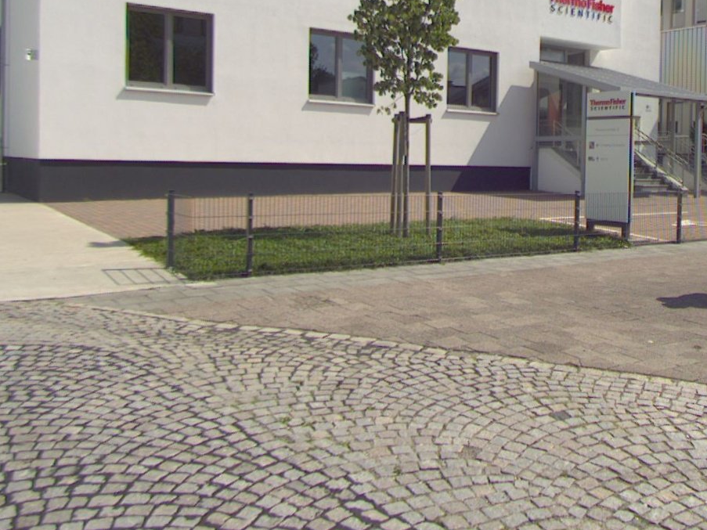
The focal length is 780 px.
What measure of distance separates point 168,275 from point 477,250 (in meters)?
3.93

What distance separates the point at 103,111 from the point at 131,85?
85 centimetres

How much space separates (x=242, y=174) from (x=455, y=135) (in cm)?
626

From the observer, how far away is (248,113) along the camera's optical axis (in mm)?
18814

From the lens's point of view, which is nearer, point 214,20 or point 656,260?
point 656,260

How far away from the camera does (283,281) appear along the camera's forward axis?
8575 mm

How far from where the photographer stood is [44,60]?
16687mm

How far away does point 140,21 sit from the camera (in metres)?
21.2

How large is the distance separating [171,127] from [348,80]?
499cm

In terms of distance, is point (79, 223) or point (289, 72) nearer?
point (79, 223)

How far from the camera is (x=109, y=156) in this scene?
17.5 m

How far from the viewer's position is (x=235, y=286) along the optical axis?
836 centimetres

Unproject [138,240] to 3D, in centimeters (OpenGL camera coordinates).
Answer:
(-284, 35, -1121)

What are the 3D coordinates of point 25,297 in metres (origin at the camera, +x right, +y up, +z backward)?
(-2.97, -0.26, -7.92)

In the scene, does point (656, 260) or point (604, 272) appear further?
point (656, 260)

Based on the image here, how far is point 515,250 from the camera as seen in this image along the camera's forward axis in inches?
422

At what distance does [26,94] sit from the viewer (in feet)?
59.1

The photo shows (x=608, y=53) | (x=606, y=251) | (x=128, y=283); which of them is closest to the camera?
(x=128, y=283)

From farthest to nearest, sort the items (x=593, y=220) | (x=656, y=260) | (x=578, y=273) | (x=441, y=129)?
(x=441, y=129), (x=593, y=220), (x=656, y=260), (x=578, y=273)

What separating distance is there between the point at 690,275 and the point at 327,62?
48.2ft

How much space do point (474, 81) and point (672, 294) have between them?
18.4m

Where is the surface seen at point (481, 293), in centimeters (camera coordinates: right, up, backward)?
(133, -28, -800)

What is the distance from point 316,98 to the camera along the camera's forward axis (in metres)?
19.8
